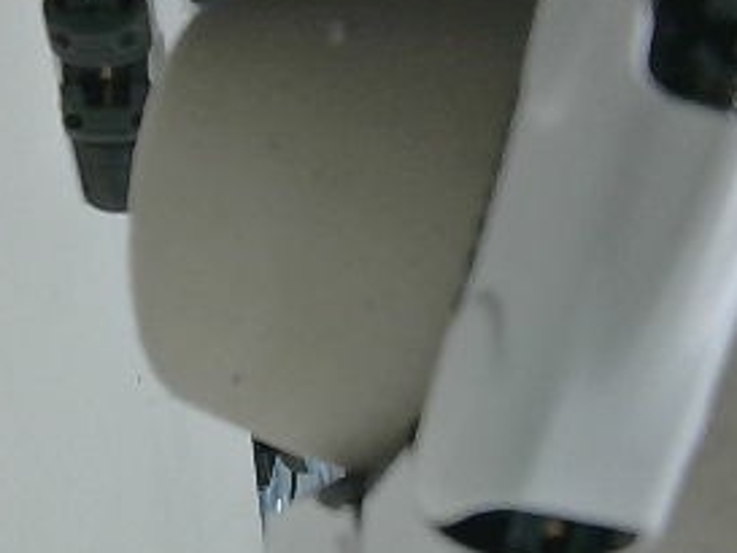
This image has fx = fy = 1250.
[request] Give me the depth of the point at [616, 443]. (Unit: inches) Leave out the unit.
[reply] 3.3
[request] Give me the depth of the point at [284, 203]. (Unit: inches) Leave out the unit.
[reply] 4.1
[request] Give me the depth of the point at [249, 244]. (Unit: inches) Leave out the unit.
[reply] 4.1
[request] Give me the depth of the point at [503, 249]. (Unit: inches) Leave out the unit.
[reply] 3.3
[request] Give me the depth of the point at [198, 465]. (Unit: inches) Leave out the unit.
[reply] 25.6
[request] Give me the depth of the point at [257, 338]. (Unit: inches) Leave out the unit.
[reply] 4.2
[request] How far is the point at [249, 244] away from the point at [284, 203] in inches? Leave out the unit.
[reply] 0.2
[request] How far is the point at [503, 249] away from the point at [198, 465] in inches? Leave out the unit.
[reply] 23.0
